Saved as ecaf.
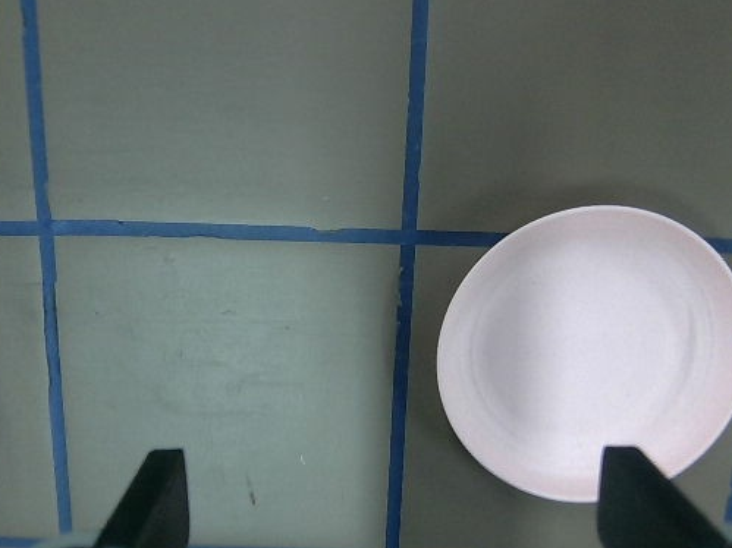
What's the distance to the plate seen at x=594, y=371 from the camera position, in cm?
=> 46.1
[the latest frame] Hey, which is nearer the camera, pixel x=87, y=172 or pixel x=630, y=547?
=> pixel x=630, y=547
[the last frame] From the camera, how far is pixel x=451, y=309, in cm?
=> 42.9
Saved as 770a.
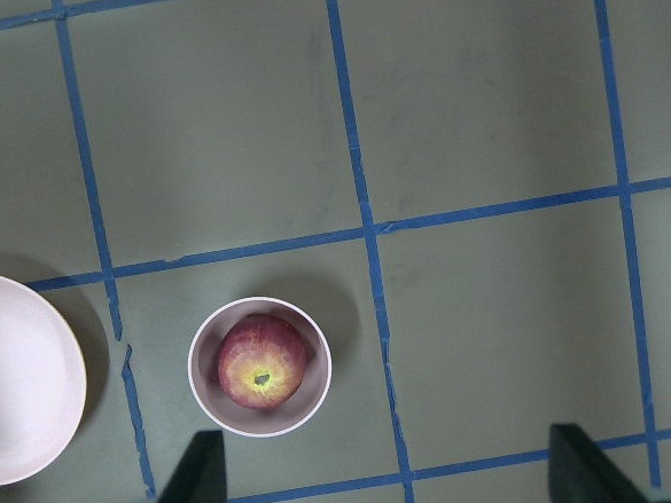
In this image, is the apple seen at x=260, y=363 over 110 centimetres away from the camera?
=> no
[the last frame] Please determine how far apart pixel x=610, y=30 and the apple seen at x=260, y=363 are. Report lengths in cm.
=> 42.4
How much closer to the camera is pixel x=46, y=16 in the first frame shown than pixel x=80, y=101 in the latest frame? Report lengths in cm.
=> 6.4
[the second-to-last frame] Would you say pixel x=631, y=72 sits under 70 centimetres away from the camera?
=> yes
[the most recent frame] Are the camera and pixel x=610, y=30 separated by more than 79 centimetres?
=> no
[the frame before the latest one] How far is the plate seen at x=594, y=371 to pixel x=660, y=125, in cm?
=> 16.2
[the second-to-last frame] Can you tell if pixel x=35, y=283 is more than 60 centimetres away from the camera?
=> no
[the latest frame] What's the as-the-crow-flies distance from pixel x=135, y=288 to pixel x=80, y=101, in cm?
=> 17.6
